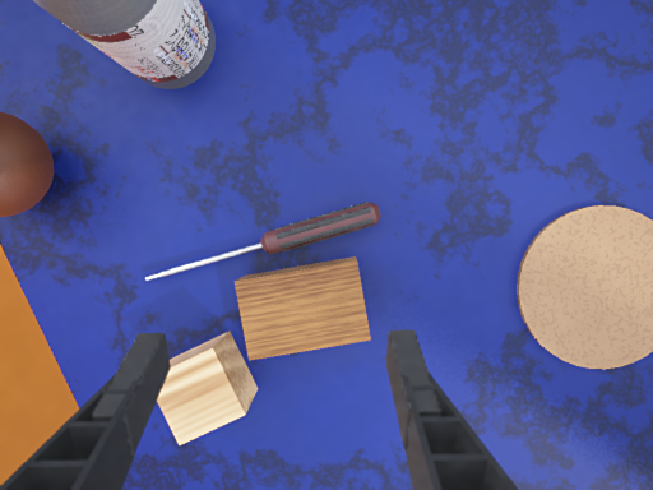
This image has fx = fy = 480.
L/R offset from the jaws to the block located at <302, 308> (centimetres): 0.5 right
end effector to the coaster located at <591, 287> axial (centimetres): 10.8
TCP-closest the screwdriver located at <299, 234> or the point at <88, 281>: screwdriver located at <299, 234>
remaining end effector advance to the block located at <302, 308> (centimetres): 9.1
lateral correction for the coaster located at <591, 287>: right
